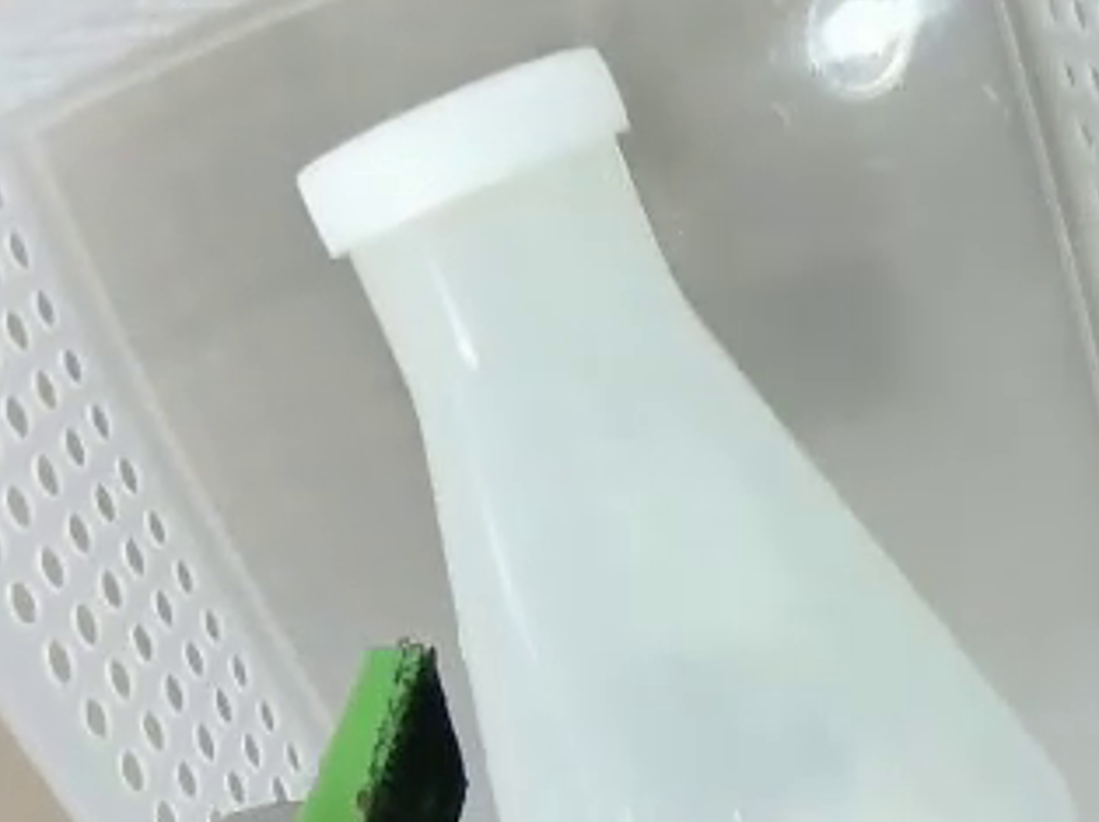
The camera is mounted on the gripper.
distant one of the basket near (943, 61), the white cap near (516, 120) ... The basket.
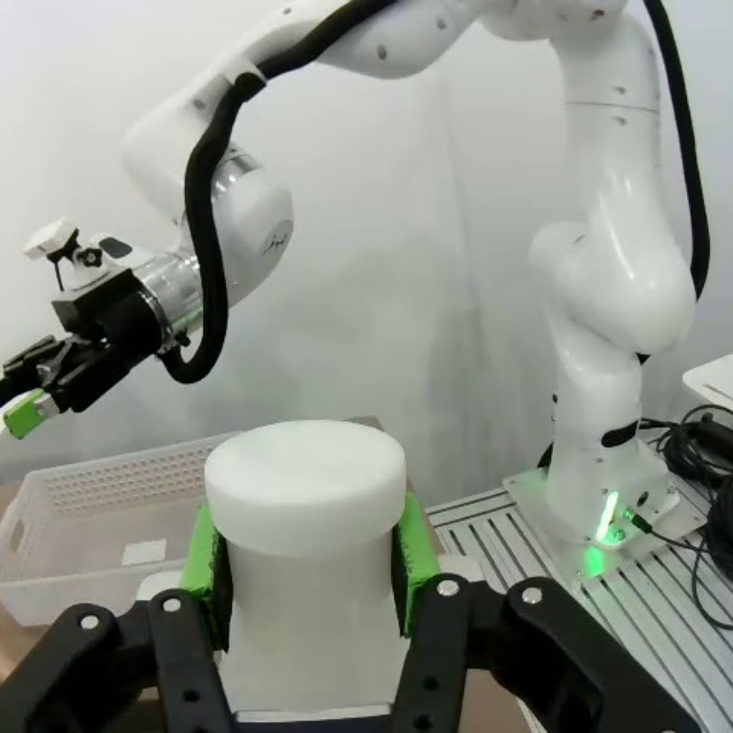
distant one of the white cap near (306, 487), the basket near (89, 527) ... The basket.
